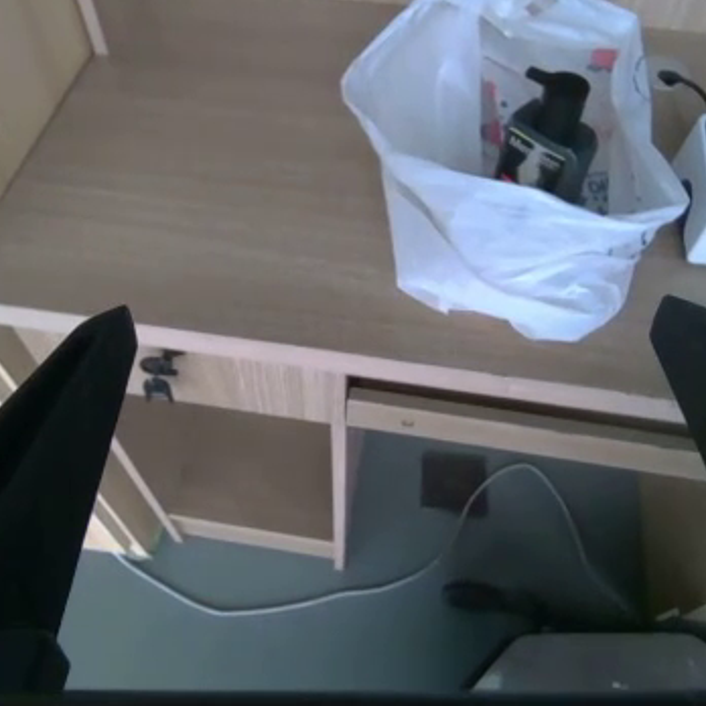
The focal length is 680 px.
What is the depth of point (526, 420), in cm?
56.6
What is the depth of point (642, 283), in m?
0.529
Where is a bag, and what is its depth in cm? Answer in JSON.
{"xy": [516, 256], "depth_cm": 44.8}
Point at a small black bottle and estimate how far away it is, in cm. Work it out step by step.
Location: (546, 151)
Endpoints: (512, 118), (595, 145)
Size in pixels = √((595 − 512)² + (145 − 118)²) = 87 px
Actual size ≈ 6.1 cm
Distance from the camera = focal length × actual size / size in pixels = 680 × 6.1 / 87 = 47.7 cm
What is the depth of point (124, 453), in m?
0.815
